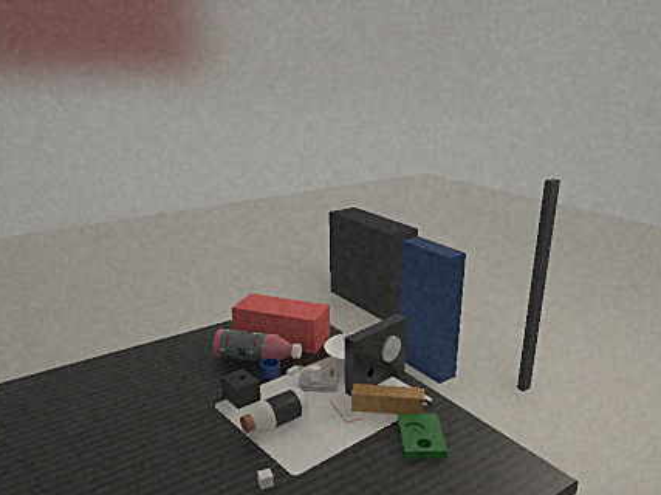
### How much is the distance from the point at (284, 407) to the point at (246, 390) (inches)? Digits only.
4

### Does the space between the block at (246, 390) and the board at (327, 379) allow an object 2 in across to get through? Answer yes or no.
Yes.

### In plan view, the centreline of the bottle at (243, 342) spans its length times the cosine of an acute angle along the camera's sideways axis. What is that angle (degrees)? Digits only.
14

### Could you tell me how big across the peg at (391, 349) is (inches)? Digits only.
2

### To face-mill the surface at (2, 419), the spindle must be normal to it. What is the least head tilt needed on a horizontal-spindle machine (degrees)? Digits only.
90

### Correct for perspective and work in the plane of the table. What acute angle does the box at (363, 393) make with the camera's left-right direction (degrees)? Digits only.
9

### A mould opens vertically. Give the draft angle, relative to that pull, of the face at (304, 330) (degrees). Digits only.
0

